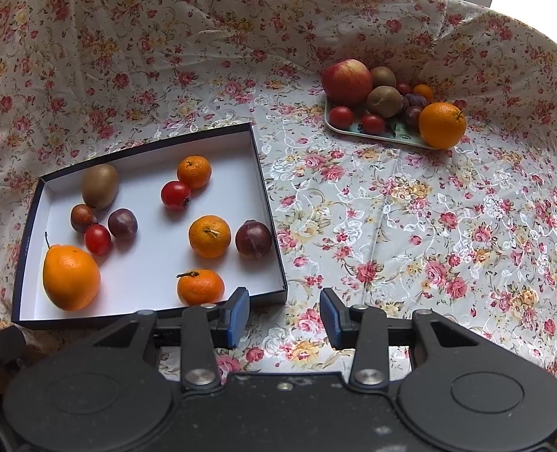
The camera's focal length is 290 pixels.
Input: Which is further off, pixel (367, 410) or pixel (356, 137)?
[A] pixel (356, 137)
[B] pixel (367, 410)
Output: A
Input: How far is it from pixel (323, 33) over to pixel (246, 53)?
[A] 12.8 cm
[B] 3.8 cm
[C] 2.0 cm
[D] 6.9 cm
Output: A
Input: Estimate, in the real 3D scene, the distance from pixel (155, 107) to pixel (232, 211).
[A] 24.1 cm
[B] 12.5 cm
Output: A
Input: What's the depth of pixel (386, 135) in this frame?
[A] 37.2 cm
[B] 70.3 cm
Output: A
Input: Could you figure out which of pixel (232, 211) and pixel (155, 107) is farther away?
[A] pixel (232, 211)
[B] pixel (155, 107)
Output: B
